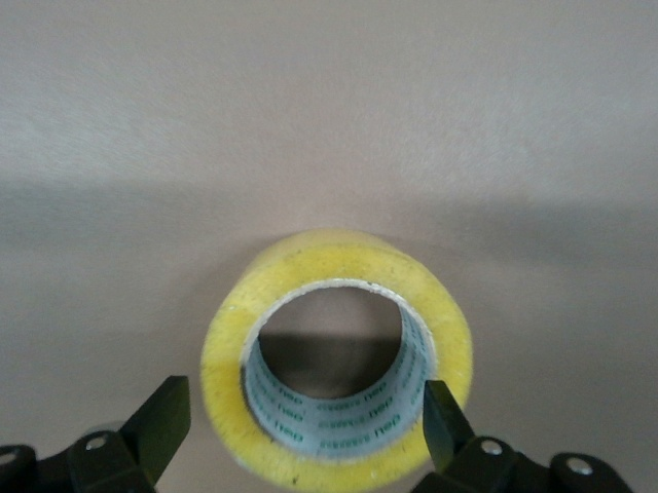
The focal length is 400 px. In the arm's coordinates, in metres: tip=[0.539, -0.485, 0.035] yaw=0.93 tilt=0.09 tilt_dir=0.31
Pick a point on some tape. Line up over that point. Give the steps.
Tape: at (355, 442)
Going straight down, the gripper lands at: (306, 361)
Gap right in the image ~ 0.020 m
Gap up in the image ~ -0.022 m
Image right, in the arm's axes = (cos(yaw), sin(yaw)) = (cos(0.93), sin(0.93)) = (0.598, 0.802)
Image up, in the arm's axes = (-sin(yaw), cos(yaw)) = (-0.802, 0.598)
Move = gap right * image right + gap up * image up = 0.020 * (0.598, 0.802) + (-0.022) * (-0.802, 0.598) = (0.030, 0.003) m
Target = tip + move = (0.539, -0.485) + (0.030, 0.003) = (0.569, -0.482) m
Distance to move = sqrt(0.030**2 + 0.003**2) = 0.030 m
Lined up before the move (within 0.02 m)? 0.030 >= 0.02, so no
